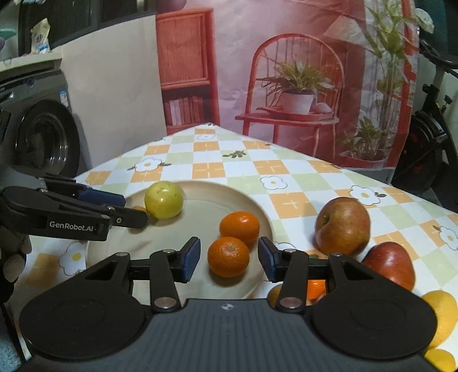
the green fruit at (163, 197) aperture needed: 5 cm.
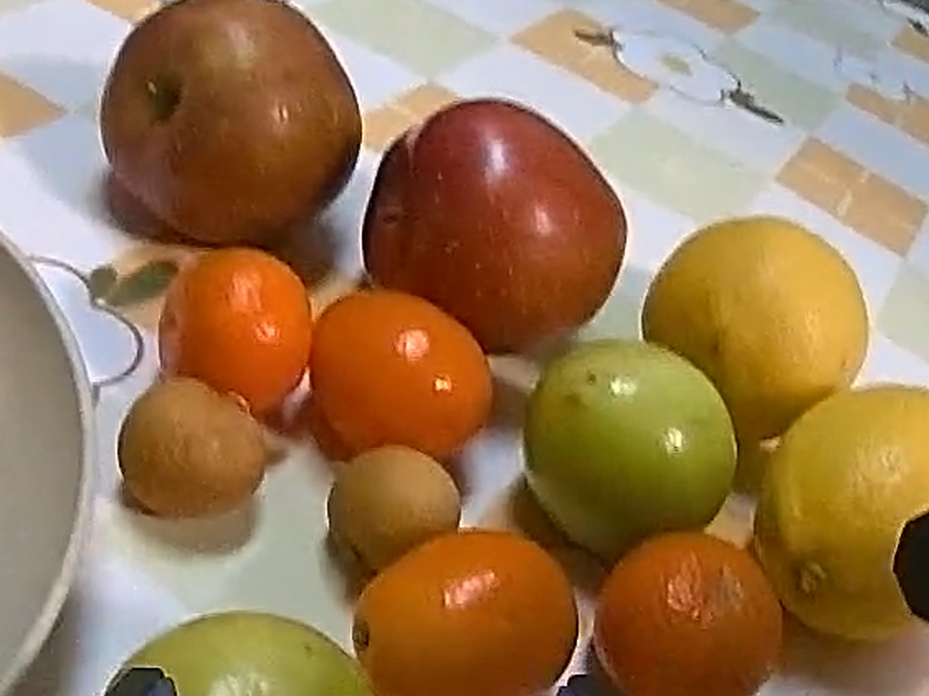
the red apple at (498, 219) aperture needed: 6 cm.
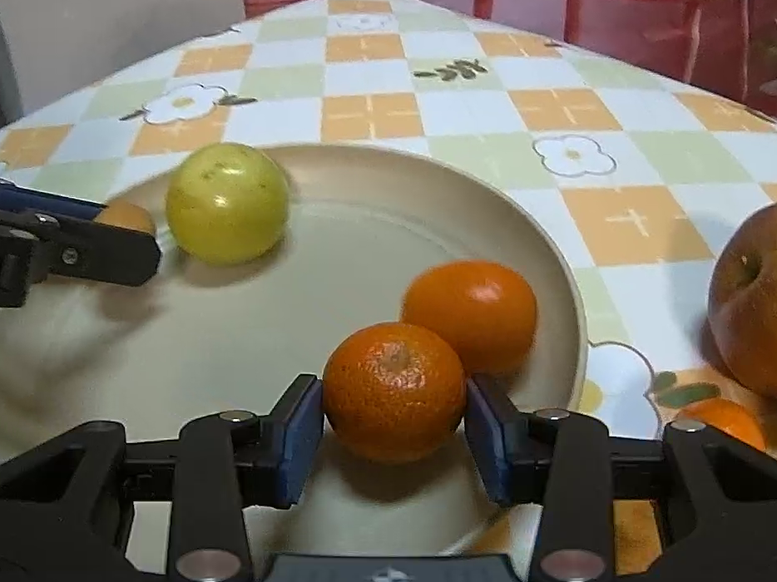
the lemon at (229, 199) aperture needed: 5 cm.
